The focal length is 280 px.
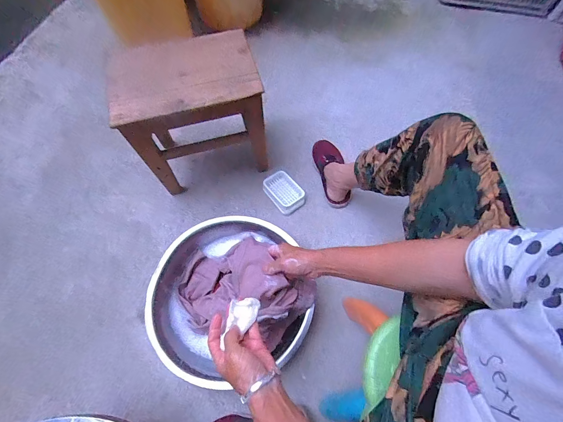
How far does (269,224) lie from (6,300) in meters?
0.700

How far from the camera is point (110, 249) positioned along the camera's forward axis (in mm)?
762

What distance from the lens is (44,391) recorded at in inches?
24.56

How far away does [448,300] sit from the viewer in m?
0.385

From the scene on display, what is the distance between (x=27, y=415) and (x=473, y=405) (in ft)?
2.780

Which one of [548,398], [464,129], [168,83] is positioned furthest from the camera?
[168,83]

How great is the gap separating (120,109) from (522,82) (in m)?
1.409

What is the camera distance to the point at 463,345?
0.906ft

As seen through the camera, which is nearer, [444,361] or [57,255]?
[444,361]

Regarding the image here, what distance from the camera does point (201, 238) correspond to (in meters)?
0.711

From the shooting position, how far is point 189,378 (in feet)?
1.779

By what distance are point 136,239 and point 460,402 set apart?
78.1cm

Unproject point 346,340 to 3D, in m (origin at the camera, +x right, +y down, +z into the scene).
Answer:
(0.160, 0.317, 0.683)

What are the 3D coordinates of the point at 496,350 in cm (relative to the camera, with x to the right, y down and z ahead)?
(18.2, 11.8, 23.6)

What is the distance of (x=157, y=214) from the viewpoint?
81.5 cm

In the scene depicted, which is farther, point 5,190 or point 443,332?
point 5,190

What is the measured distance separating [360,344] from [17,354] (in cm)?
81.8

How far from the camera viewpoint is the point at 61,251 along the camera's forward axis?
2.494 ft

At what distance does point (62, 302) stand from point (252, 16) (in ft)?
3.941

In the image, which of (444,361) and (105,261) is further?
(105,261)

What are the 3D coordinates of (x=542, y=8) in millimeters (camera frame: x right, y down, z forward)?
(1138, -884, 1214)

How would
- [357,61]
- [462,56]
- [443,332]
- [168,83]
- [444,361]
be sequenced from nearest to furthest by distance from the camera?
[444,361] → [443,332] → [168,83] → [357,61] → [462,56]

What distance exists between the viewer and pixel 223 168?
83.9 cm
